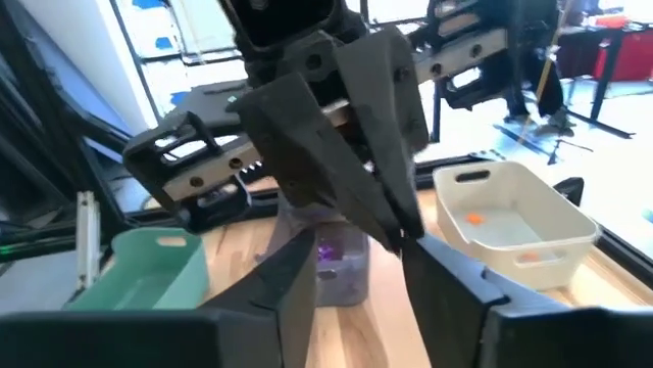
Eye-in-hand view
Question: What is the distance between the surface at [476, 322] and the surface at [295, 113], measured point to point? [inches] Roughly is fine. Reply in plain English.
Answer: Straight-line distance, the surface at [476, 322] to the surface at [295, 113]: 4 inches.

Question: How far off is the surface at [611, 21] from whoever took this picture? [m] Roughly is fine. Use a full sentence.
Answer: The z-distance from the camera to the surface at [611, 21] is 2.25 meters.

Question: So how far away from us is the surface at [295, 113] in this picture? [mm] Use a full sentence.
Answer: The distance between the lens and the surface at [295, 113] is 123 millimeters.

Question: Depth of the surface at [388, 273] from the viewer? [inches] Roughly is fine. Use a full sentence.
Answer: Measured from the camera, the surface at [388, 273] is 18 inches away.

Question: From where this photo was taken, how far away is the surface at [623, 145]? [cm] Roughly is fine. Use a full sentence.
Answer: In this image, the depth of the surface at [623, 145] is roughly 236 centimeters.

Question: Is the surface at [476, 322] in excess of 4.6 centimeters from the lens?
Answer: yes

